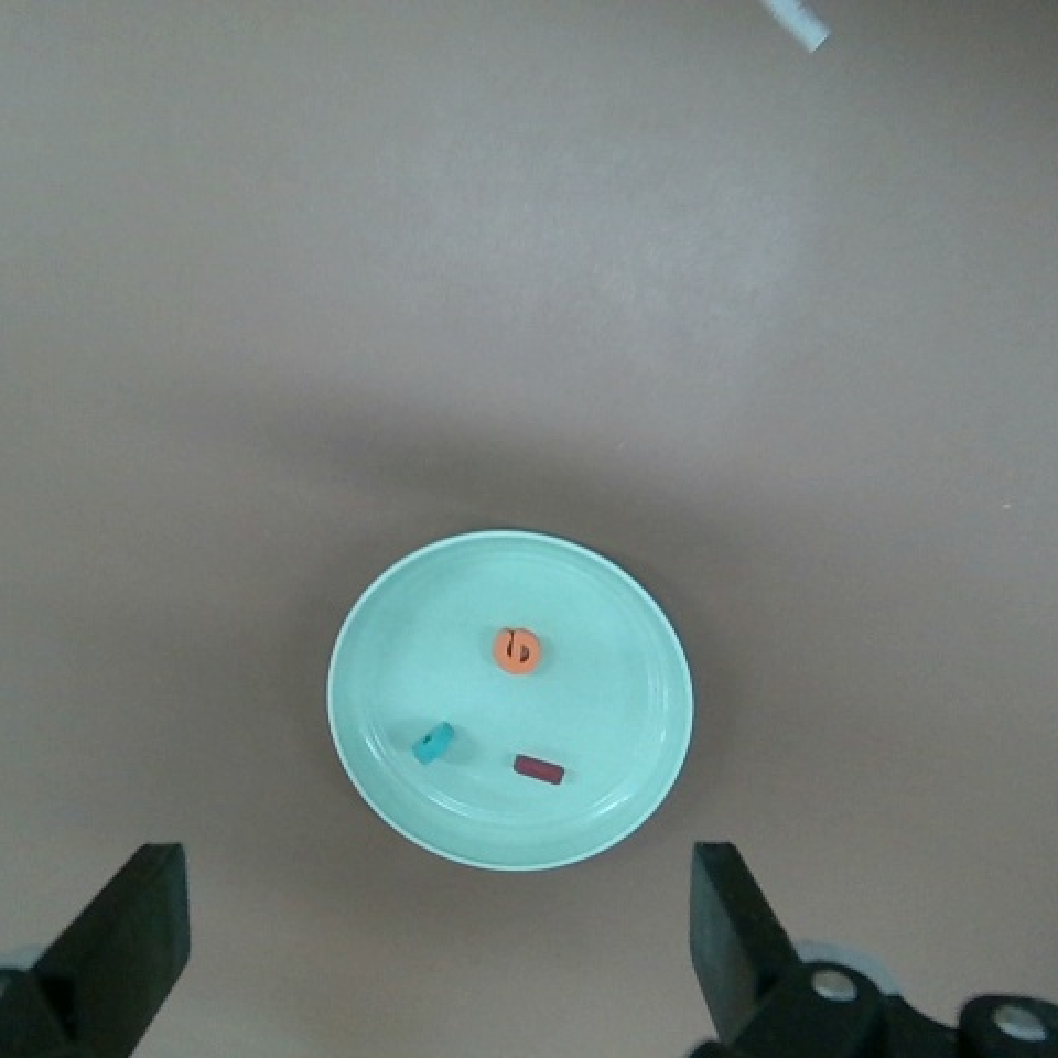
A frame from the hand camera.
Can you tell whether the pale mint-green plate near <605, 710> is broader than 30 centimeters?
nope

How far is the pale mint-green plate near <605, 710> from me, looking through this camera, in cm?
Approximately 47.2 centimeters.

